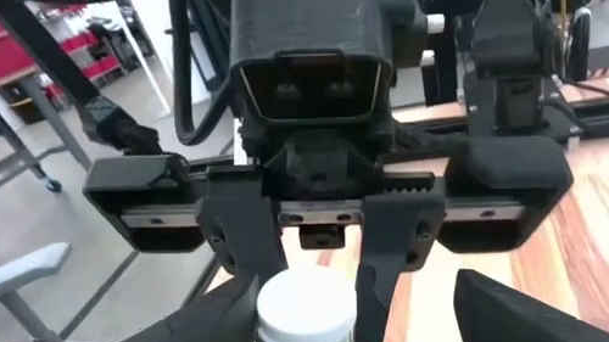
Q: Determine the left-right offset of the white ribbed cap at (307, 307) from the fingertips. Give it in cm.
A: left: 1.4 centimetres
